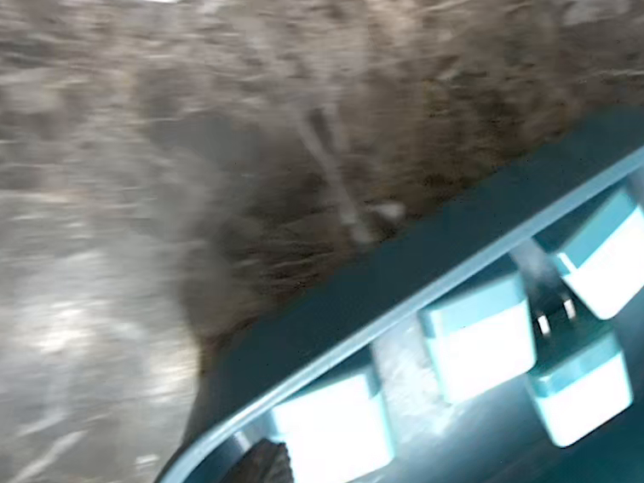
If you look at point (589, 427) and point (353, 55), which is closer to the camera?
point (353, 55)

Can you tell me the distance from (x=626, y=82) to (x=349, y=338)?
14.8 centimetres

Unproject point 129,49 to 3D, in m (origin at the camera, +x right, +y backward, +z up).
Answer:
(-0.057, -0.197, 0.057)

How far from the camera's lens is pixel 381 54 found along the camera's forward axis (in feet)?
0.656

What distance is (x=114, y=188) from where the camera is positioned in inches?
8.46

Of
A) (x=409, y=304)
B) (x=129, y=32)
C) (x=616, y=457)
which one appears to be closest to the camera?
(x=409, y=304)

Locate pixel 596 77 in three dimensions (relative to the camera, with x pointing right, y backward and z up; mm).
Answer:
(109, -207, 61)

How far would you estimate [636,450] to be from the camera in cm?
24.6

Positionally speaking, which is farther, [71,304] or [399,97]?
[71,304]

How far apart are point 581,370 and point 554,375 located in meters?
0.011

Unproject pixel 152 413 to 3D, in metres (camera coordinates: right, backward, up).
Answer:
(-0.056, -0.249, -0.056)

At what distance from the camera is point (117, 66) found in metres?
0.199

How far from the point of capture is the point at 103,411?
24.6 centimetres

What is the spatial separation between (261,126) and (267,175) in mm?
17

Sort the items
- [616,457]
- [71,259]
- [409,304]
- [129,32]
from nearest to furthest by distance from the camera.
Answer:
[409,304]
[129,32]
[71,259]
[616,457]

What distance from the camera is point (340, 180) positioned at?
21.8 cm

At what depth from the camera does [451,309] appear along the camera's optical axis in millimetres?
204

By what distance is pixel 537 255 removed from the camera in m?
0.223

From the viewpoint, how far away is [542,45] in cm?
20.1

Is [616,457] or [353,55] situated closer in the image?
[353,55]

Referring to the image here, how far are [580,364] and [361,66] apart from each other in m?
0.139

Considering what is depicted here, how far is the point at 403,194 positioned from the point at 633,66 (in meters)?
0.107
